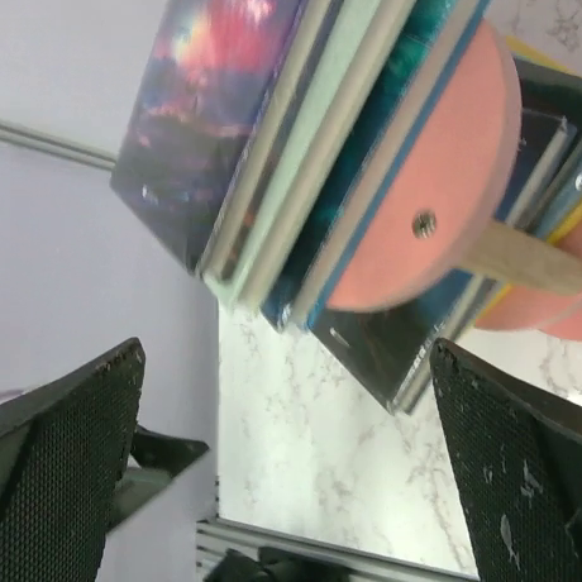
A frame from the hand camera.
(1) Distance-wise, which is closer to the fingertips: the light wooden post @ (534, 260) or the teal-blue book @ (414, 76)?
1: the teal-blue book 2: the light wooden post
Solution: 1
